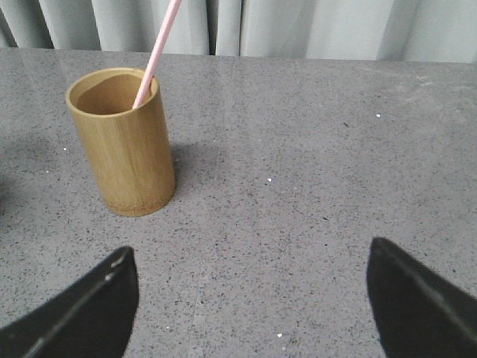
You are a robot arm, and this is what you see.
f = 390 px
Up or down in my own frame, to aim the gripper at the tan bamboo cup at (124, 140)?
Down
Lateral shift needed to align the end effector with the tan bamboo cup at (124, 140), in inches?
Left by 4.4 in
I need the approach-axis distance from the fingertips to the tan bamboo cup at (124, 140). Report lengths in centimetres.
22.1 cm
